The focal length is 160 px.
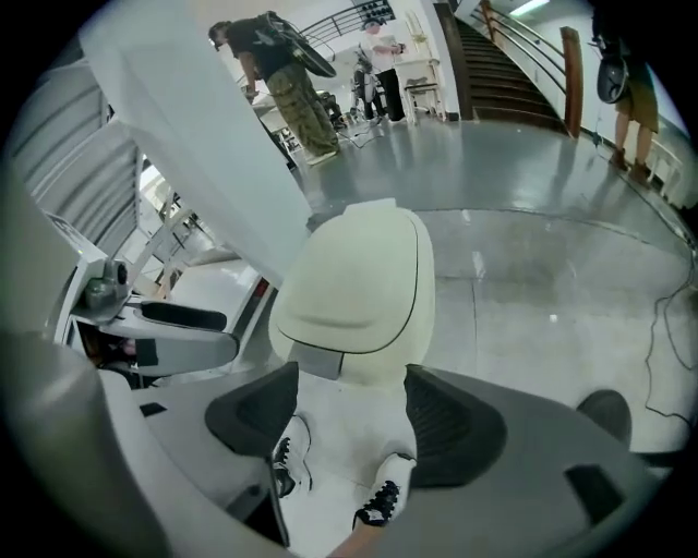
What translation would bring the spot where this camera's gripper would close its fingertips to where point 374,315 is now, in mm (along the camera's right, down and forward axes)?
(32, -15, 59)

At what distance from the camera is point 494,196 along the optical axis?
354 mm

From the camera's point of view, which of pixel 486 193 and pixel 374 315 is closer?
pixel 374 315

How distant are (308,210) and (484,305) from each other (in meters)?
0.712

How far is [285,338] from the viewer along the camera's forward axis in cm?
19.1

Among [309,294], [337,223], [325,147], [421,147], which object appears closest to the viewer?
[309,294]

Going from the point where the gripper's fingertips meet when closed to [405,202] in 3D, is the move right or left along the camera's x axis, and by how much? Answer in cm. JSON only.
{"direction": "right", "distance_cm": 17.3}

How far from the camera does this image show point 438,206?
1.295ft

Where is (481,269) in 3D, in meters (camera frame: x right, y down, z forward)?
(0.451, -0.032, 0.476)

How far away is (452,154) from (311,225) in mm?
779

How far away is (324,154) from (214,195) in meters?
1.423

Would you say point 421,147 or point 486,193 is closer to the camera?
point 486,193

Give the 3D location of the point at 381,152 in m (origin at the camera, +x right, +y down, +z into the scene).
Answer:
(0.202, -0.846, 0.916)

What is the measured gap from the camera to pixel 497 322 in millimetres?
413

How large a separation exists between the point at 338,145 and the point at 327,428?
6.744 feet

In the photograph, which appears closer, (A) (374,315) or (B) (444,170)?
(A) (374,315)

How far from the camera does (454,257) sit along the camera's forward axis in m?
0.478

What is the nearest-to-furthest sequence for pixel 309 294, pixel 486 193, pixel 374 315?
1. pixel 374 315
2. pixel 309 294
3. pixel 486 193

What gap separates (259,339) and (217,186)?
67.4 centimetres

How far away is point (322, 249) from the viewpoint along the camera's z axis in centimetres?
24.2

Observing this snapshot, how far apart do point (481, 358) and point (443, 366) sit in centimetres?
12.1

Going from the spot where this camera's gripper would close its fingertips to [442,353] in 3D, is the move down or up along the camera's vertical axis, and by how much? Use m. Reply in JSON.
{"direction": "down", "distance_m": 0.175}

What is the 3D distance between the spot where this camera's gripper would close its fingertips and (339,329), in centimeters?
6.4

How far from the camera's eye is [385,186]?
0.569 metres

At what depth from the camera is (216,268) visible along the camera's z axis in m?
0.992

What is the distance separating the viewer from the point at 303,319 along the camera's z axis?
191 mm

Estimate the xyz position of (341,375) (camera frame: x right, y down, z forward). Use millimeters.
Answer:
(-9, 95, 147)
